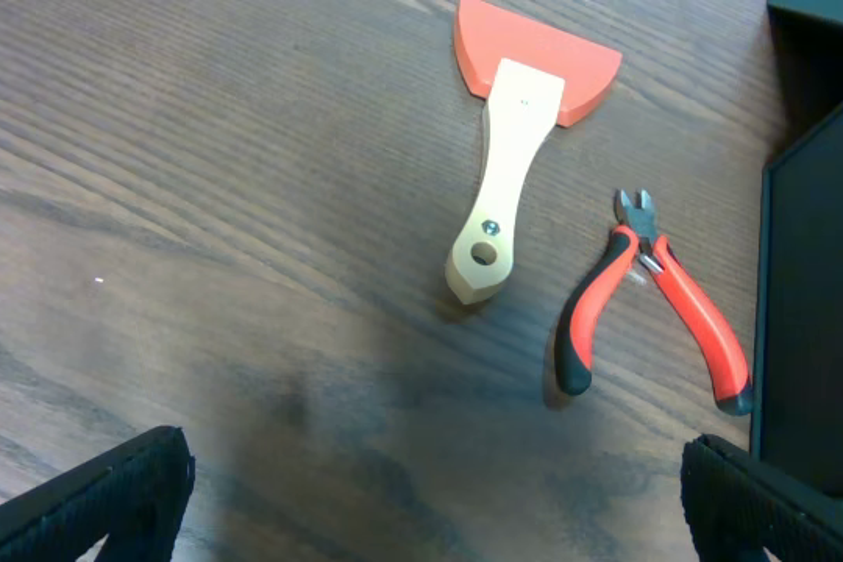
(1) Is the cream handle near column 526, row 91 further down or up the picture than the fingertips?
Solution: Up
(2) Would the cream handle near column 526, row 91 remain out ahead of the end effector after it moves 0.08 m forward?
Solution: Yes
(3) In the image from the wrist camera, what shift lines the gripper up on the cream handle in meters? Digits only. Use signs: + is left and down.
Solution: [-0.042, -0.048]
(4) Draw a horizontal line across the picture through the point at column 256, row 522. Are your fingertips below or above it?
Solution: Above
